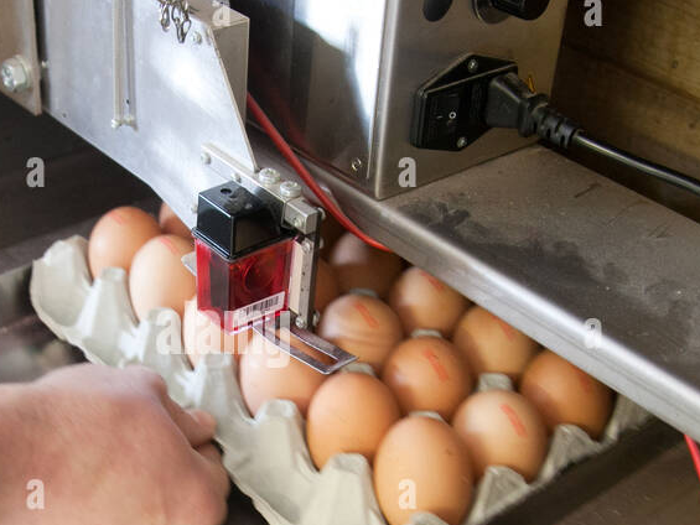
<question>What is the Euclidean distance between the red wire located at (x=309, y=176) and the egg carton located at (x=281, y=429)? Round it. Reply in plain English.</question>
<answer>The egg carton located at (x=281, y=429) lies at a distance from the red wire located at (x=309, y=176) of about 12 centimetres.</answer>
